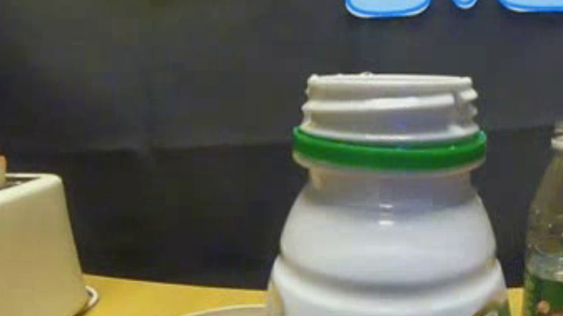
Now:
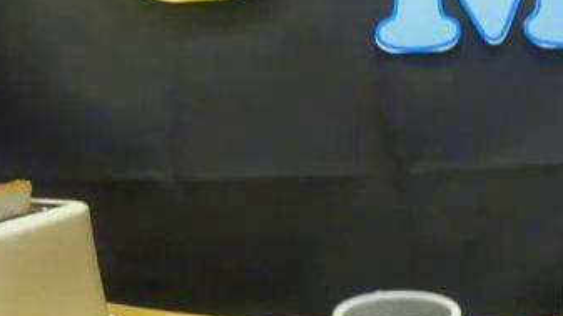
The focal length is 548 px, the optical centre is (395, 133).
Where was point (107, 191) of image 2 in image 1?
[81, 163]
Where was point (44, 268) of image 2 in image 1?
[18, 241]
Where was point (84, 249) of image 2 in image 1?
[58, 222]
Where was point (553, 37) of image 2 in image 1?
[525, 1]
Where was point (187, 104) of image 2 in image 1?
[159, 74]
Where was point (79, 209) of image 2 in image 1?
[52, 182]
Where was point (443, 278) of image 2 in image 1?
hidden
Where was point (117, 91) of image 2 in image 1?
[90, 63]
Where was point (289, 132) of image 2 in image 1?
[260, 100]
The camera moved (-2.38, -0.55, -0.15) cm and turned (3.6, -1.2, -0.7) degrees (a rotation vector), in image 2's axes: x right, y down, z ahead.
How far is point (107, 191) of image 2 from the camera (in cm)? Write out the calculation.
Same point in image 1: (81, 163)
Lens distortion: too large to triangulate
Estimated depth ≈ 70.3 cm
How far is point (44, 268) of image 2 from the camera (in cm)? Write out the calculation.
Same point in image 1: (18, 241)
Lens distortion: too large to triangulate
Estimated depth ≈ 39.8 cm
